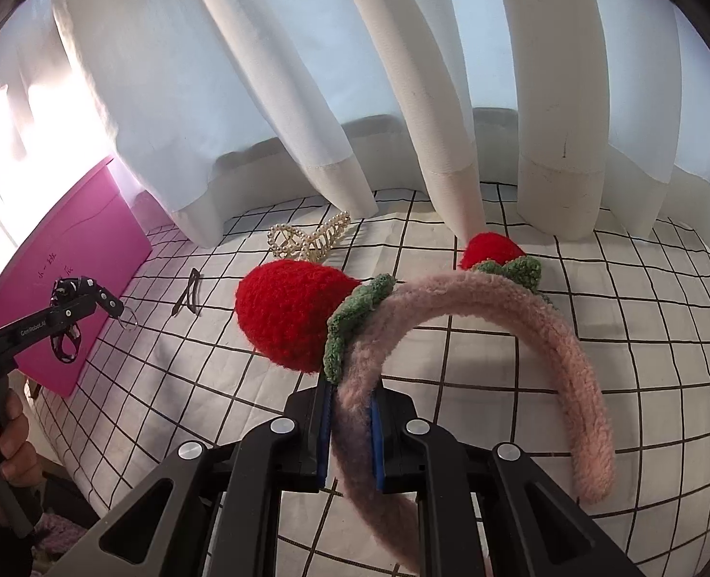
- Answer this for the image: pixel (138, 431) closer to the camera than pixel (447, 420)?
A) Yes
B) No
- B
- Is pixel (337, 343) more than 20 cm from where the picture was taken?
A) No
B) Yes
- A
- Check: pixel (360, 473) nearer than 3.3 cm to camera?
A) No
B) Yes
- A
- Can you tell me whether pixel (179, 234) or pixel (537, 254) is closer to the camera?
A) pixel (179, 234)
B) pixel (537, 254)
- B
- What's the as-the-crow-flies distance from pixel (179, 234) to pixel (138, 431)?
A) 21.6 cm
B) 32.6 cm
- B
- Can you tell how far pixel (279, 69) is from the camera?
A) 18.0 cm
B) 26.0 cm
C) 37.5 cm
D) 54.1 cm
- A
- What is the Euclidean distance between pixel (360, 473) and pixel (337, 343)?
A) 4.5 cm
B) 2.2 cm
- A
